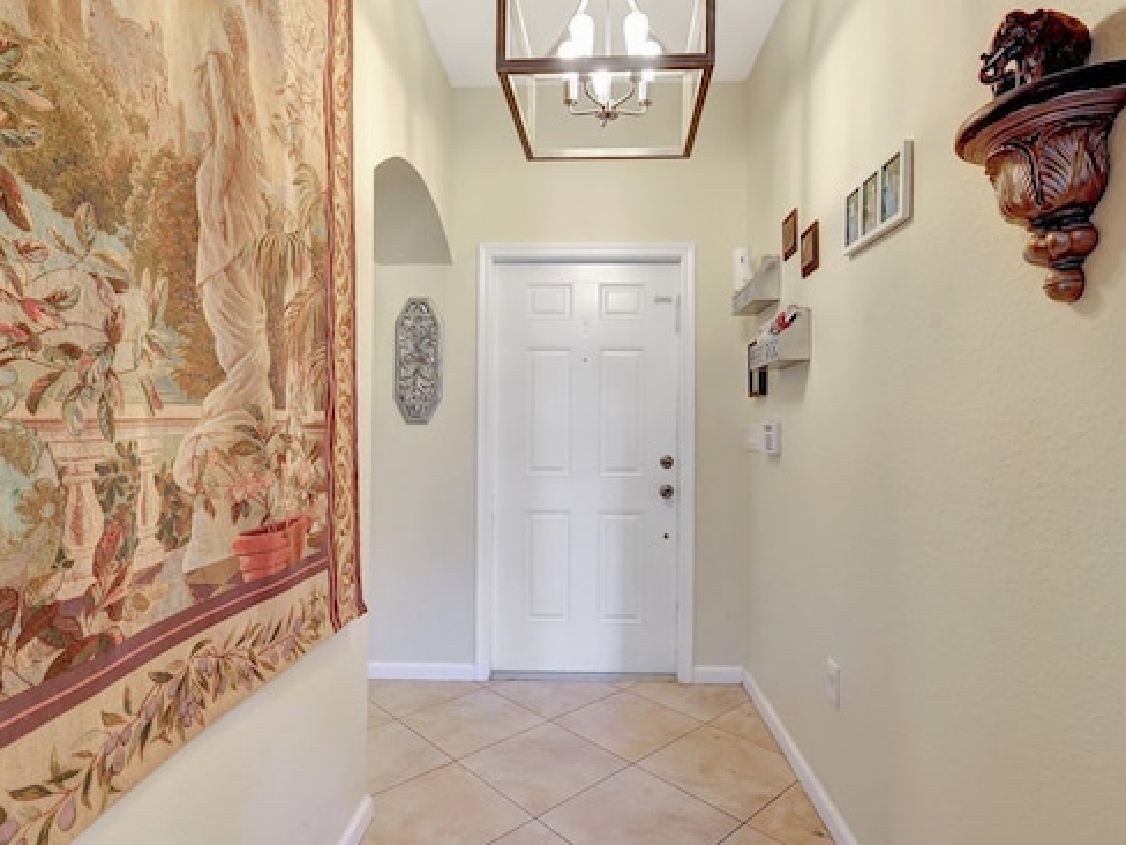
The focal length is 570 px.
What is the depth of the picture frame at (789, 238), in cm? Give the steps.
Endpoints: (790, 210), (789, 259)
Physical span ≈ 17.6 cm
Apparent span = √((790 − 789)² + (259 − 210)²) = 49 px
Depth = focal length × physical span / apparent span = 570 × 17.6 / 49 = 204.7 cm
